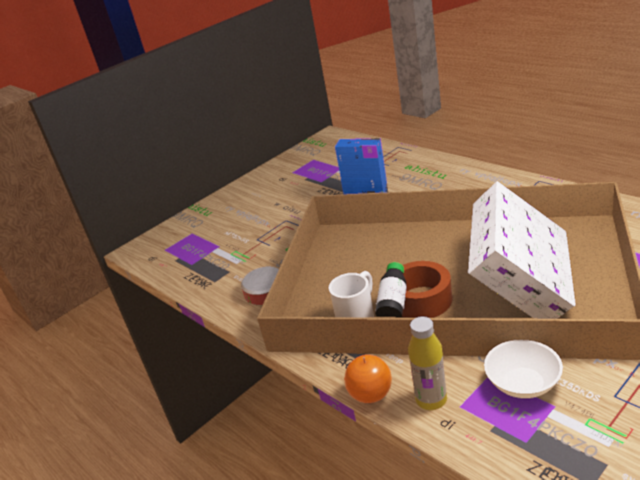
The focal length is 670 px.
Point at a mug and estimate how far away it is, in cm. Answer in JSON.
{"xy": [354, 302], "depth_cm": 111.3}
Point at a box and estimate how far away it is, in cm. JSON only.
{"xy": [520, 254], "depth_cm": 105.4}
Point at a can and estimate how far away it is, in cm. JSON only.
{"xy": [258, 284], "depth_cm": 126.9}
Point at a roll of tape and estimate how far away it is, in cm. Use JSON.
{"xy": [429, 299], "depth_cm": 112.6}
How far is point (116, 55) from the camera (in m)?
2.76
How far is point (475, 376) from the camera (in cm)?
102.4
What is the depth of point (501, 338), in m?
1.03
